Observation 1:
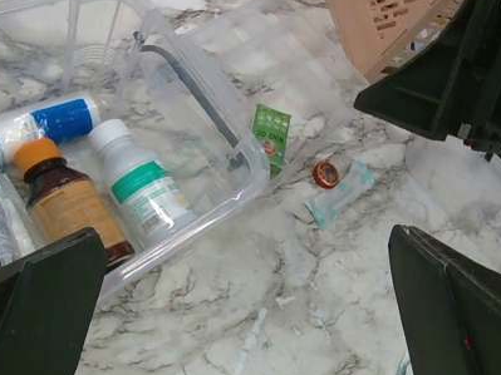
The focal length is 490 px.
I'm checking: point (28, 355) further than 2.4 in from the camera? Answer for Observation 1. yes
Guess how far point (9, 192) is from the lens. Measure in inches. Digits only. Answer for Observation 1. 12.8
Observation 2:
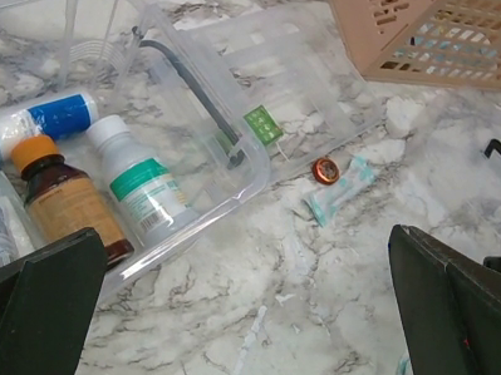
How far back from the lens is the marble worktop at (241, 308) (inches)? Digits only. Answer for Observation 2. 14.9
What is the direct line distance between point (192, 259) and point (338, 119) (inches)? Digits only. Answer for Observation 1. 8.8
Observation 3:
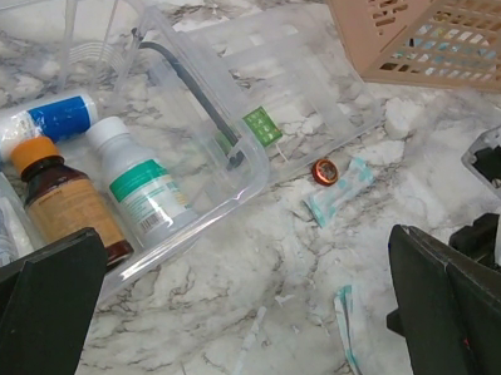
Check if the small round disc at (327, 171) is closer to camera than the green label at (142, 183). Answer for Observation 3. no
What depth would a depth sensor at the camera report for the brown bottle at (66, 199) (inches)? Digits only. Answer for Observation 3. 12.2
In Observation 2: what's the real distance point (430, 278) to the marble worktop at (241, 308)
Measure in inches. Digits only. 10.9
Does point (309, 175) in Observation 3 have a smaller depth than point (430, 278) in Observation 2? no
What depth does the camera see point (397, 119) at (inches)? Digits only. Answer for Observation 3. 21.4
